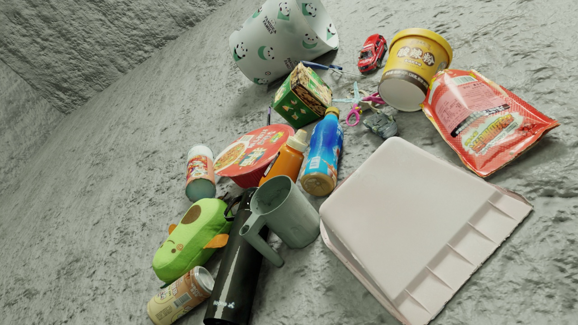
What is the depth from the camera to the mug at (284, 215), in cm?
69.1
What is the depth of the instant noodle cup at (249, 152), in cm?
89.9
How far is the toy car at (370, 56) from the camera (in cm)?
99.5
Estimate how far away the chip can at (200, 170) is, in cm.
101.4
